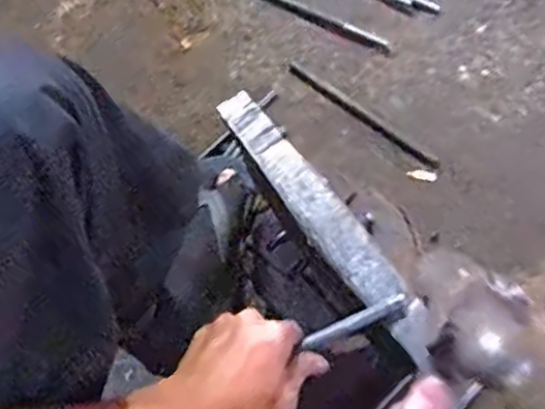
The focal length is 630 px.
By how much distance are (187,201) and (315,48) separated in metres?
0.440

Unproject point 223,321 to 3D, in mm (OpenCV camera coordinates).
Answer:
(-39, 92, 510)

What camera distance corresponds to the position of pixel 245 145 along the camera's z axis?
2.018ft

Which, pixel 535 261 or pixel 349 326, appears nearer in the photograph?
pixel 349 326

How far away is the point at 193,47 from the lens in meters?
1.059

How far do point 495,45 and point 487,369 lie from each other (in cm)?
86.2

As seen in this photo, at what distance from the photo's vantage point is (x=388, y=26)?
1084 mm

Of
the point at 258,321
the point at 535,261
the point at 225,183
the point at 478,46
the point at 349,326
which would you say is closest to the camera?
the point at 258,321

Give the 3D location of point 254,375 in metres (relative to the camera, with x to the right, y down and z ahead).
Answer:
(-0.014, 0.123, 0.474)

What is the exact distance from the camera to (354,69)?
105.0 centimetres

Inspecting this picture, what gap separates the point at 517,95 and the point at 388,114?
20.9 cm

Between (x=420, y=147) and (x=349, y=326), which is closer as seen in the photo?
(x=349, y=326)

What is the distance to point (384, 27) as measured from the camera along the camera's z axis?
1.082m

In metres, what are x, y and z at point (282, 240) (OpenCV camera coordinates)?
(0.011, 0.041, 0.751)

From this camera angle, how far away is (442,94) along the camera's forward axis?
1.052 m

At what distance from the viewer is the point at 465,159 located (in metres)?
1.014

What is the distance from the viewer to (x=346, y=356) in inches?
35.43

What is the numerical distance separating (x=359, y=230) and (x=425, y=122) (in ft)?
1.622

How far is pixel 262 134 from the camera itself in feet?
2.040

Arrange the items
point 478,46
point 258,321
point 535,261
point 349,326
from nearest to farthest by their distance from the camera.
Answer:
point 258,321, point 349,326, point 535,261, point 478,46

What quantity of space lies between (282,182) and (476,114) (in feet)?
1.812

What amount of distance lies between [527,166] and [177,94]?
1.822ft
